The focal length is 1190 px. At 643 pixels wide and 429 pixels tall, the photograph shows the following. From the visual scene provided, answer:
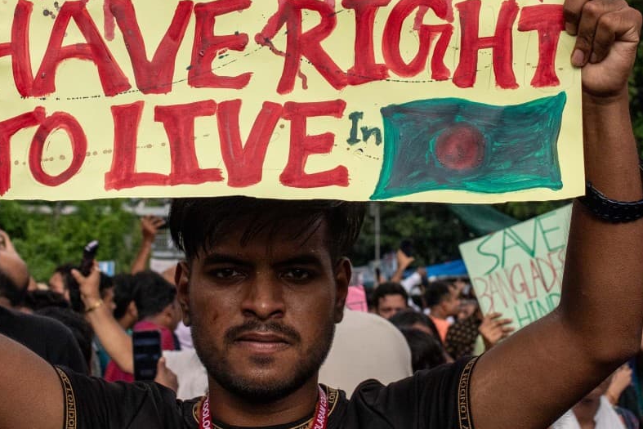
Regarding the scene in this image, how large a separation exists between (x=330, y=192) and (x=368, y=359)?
2.26m

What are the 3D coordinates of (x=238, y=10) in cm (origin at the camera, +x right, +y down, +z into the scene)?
(-15, -36, 210)

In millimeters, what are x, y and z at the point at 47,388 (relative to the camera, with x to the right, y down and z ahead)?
(-503, 320, 2168)

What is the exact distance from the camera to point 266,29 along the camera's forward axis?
2.10 metres

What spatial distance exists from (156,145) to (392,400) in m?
0.66

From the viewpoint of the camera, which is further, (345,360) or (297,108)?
(345,360)

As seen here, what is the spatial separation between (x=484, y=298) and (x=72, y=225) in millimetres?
24119

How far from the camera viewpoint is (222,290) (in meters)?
2.21

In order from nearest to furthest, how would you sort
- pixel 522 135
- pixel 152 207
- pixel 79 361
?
pixel 522 135, pixel 79 361, pixel 152 207

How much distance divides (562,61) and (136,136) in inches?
29.7

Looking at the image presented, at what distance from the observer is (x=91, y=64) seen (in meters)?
2.09

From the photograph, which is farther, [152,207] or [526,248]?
[152,207]

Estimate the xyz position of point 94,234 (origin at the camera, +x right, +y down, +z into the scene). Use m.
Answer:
(-5.48, 0.48, 28.42)

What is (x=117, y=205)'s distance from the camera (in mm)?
31547

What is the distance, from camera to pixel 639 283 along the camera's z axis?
211 centimetres

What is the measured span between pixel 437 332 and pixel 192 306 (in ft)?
23.8

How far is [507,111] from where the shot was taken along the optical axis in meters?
2.09

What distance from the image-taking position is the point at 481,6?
211cm

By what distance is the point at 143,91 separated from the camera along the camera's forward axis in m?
2.09

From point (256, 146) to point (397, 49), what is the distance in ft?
1.00

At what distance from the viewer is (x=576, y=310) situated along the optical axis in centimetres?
212

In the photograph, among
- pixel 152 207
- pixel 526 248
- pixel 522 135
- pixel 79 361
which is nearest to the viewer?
pixel 522 135

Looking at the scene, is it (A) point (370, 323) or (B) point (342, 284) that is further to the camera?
(A) point (370, 323)
